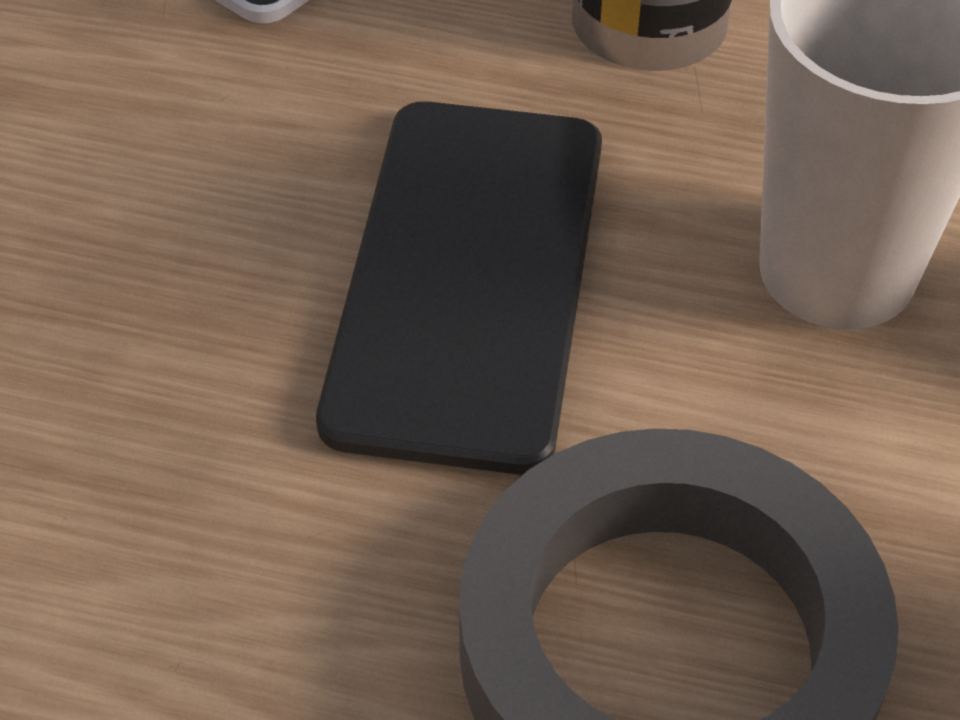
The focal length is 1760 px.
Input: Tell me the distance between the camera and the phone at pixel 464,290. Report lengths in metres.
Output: 0.545
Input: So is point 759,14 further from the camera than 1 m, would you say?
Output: nope
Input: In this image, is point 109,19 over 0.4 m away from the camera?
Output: yep
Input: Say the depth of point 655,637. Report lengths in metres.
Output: 0.477
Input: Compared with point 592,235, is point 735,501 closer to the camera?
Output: yep
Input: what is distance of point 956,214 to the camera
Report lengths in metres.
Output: 0.579
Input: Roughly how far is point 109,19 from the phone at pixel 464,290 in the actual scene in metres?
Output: 0.188
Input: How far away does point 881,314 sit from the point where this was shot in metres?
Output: 0.544
